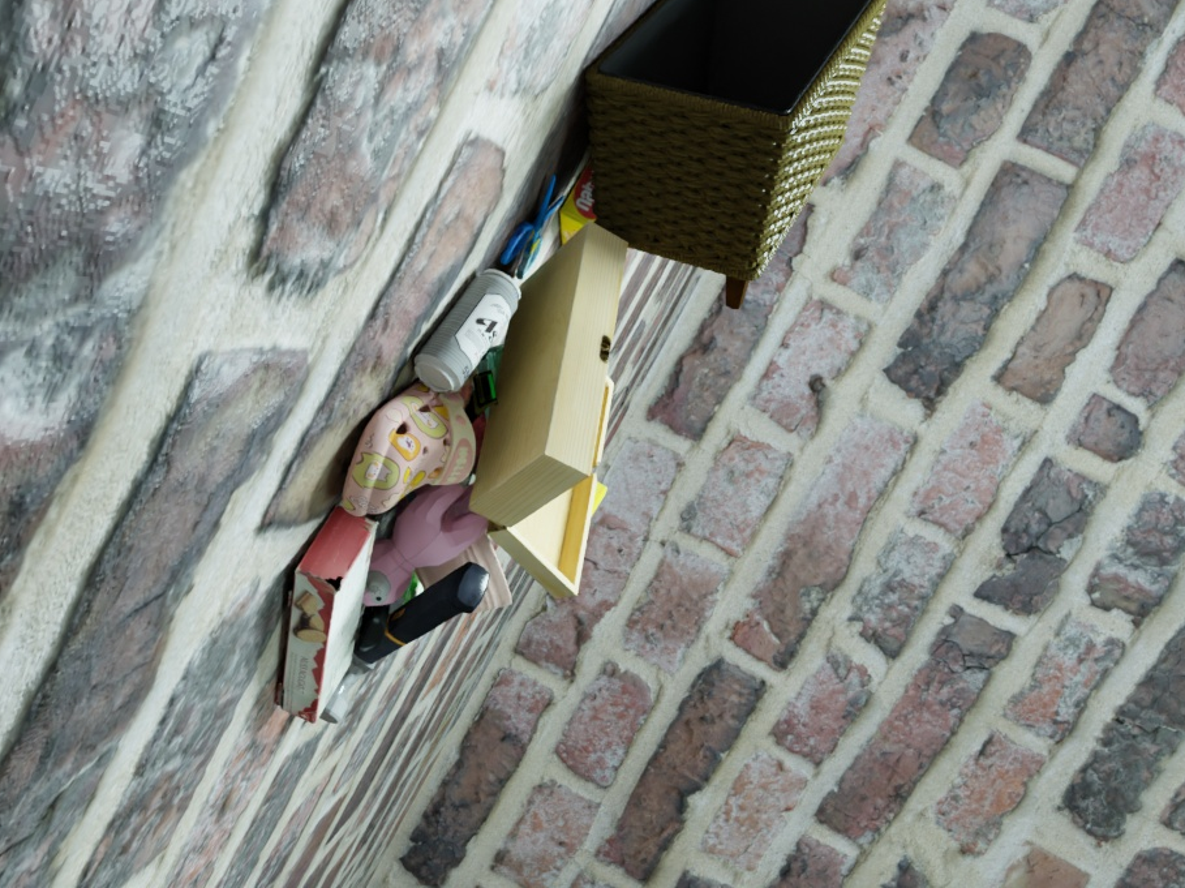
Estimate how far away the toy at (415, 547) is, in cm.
111.4
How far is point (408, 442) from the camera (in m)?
0.932
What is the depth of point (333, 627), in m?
1.022
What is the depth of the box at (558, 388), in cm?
107.2
